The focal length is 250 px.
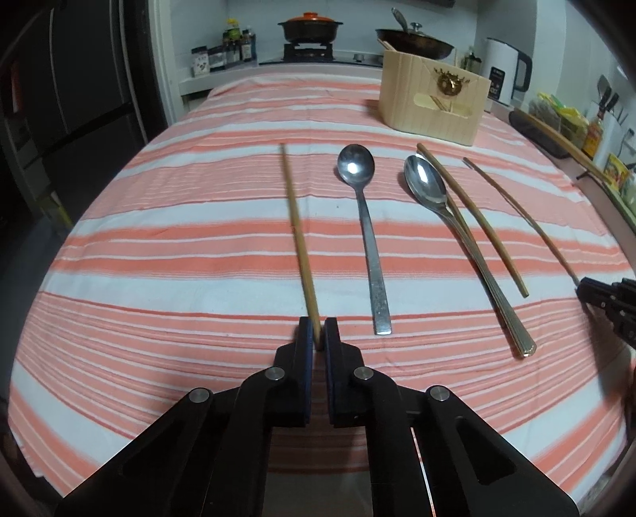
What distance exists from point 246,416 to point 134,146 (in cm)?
96.2

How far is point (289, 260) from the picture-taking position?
0.155 m

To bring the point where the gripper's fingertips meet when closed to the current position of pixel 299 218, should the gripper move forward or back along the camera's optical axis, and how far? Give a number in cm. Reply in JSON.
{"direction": "forward", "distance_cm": 5.0}

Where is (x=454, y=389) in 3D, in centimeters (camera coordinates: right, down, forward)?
(7.3, 6.6, 10.1)

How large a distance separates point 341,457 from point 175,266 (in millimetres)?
153

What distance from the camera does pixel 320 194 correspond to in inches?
7.89

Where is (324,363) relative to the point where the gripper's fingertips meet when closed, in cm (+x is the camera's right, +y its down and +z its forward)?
(0.4, 1.5, -1.7)

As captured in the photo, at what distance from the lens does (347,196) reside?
199 mm

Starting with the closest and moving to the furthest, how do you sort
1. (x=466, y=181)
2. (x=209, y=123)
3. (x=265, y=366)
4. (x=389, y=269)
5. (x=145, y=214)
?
(x=265, y=366) → (x=389, y=269) → (x=145, y=214) → (x=466, y=181) → (x=209, y=123)

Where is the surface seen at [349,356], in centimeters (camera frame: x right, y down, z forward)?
(1.3, 3.7, 9.3)

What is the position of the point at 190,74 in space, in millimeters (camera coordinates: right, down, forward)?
(-424, -641, 567)

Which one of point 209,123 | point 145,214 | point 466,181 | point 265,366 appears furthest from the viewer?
point 209,123

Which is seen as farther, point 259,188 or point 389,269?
point 259,188

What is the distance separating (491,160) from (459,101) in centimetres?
10.4

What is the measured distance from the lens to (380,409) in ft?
0.200

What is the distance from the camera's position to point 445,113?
0.276 metres

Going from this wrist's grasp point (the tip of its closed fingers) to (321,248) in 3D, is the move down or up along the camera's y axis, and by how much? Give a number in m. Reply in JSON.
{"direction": "up", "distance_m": 0.044}

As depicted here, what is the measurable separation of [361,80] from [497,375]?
0.685 metres

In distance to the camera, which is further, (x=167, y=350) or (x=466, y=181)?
(x=466, y=181)

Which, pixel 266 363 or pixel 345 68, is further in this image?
pixel 345 68

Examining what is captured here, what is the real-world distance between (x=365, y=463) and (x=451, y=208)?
20.6 centimetres

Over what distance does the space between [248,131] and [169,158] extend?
4.50 inches

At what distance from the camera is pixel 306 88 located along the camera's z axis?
0.480 meters

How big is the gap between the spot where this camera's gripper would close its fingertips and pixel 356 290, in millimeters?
32

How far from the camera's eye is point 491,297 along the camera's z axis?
0.137m

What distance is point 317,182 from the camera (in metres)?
0.211

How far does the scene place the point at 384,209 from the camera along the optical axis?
0.623 feet
